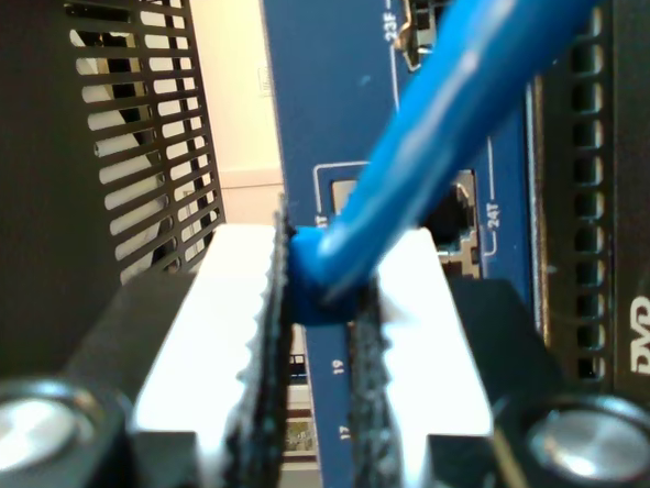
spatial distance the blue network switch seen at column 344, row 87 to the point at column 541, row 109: 37 millimetres.
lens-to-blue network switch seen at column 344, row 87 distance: 127 millimetres.
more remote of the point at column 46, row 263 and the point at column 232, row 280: The point at column 46, row 263.
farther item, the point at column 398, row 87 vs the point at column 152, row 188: The point at column 152, row 188.
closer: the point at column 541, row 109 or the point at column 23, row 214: The point at column 541, row 109.
